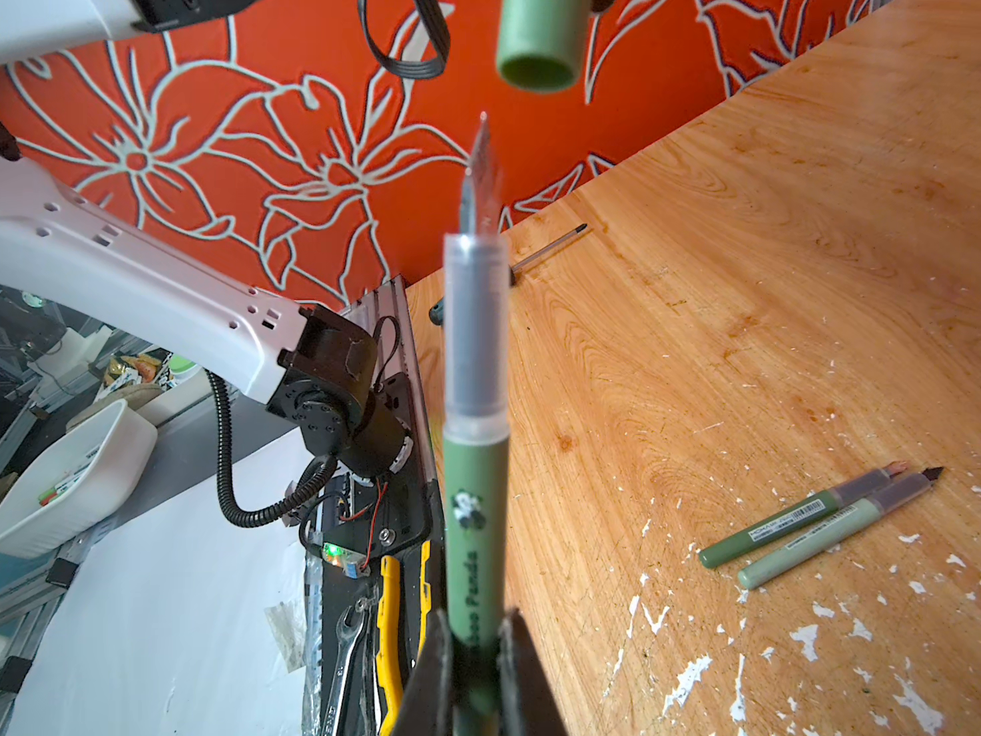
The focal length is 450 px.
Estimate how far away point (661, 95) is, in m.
0.610
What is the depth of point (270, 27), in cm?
48.3
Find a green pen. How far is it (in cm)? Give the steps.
Position in the image: (822, 503)
Opposite edges: (703, 563), (905, 462)
Apparent size = √((905 - 703)² + (563 - 462)²) = 226 px
True size ≈ 12.4 cm
Distance from the camera = focal length · true size / apparent size = 450 · 12.4 / 226 = 24.7 cm
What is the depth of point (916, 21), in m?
0.504
